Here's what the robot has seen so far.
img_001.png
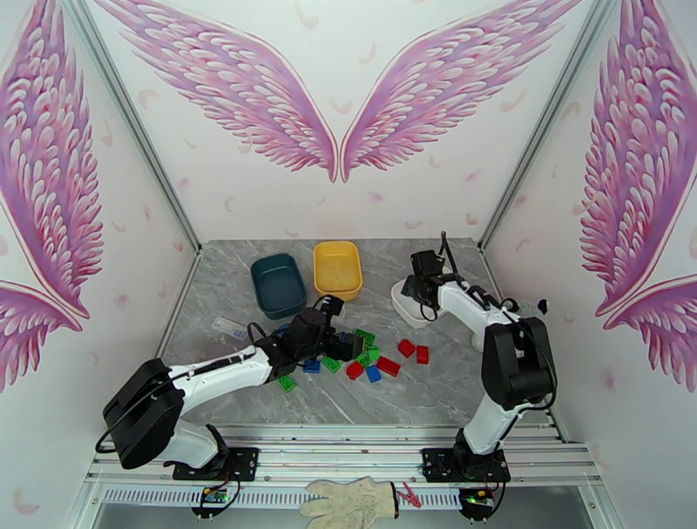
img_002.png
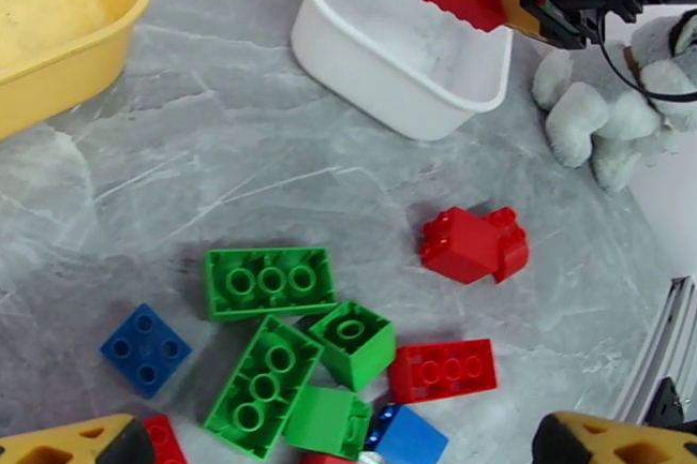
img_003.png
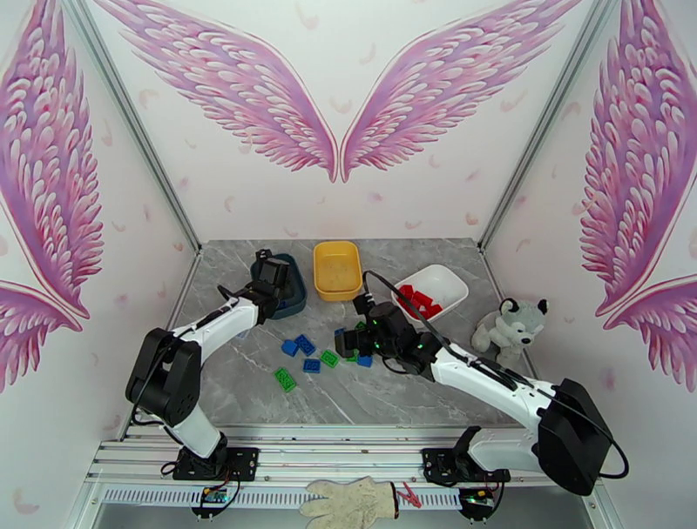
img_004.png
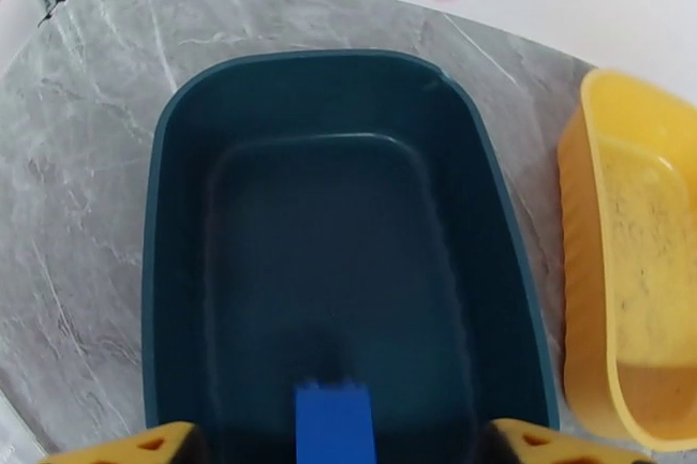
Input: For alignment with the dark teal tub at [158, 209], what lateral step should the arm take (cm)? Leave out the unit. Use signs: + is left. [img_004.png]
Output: +8.4
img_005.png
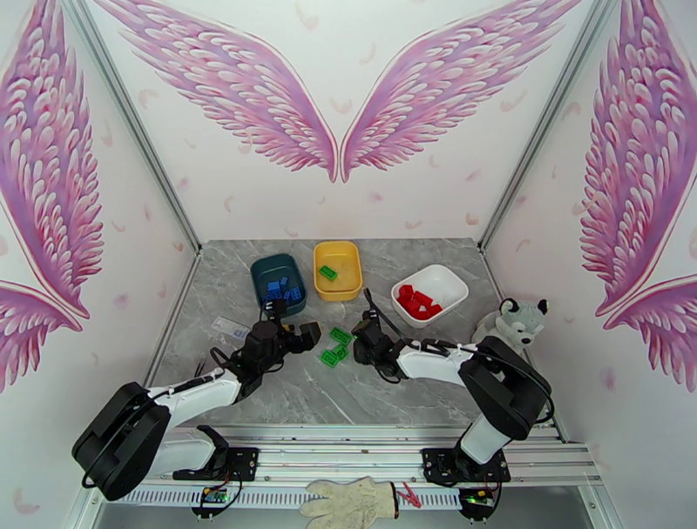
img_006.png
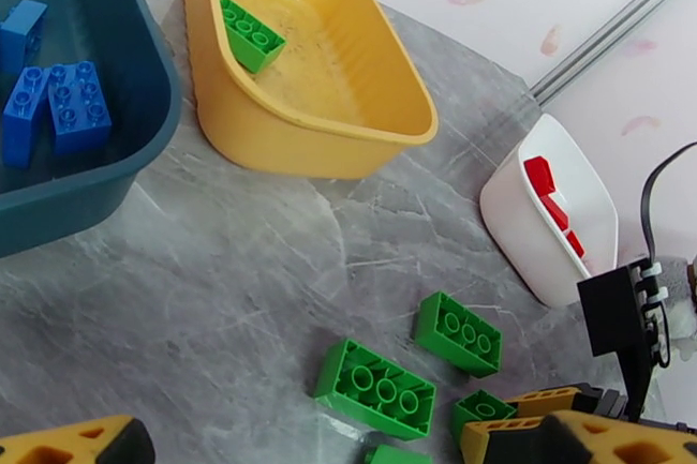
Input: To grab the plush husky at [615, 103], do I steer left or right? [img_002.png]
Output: right
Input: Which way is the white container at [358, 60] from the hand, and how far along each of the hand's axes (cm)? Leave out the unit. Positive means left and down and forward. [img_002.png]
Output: [-0.7, -5.0, +22.9]
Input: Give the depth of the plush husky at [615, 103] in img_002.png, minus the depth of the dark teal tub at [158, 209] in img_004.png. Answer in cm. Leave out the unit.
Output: 17.7
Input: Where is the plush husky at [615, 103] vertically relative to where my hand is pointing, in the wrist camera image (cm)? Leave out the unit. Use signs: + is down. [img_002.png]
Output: -2.0
